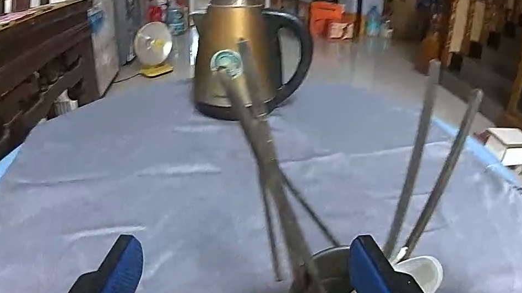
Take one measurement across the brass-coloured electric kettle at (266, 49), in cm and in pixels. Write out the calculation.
Physical span ≈ 20.0 cm
Opposite edges: (197, 51), (313, 48)
Apparent span = √((313 − 197)² + (51 − 48)²) = 116 px
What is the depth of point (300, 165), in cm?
47.0
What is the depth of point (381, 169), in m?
0.462
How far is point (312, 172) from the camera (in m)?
0.453
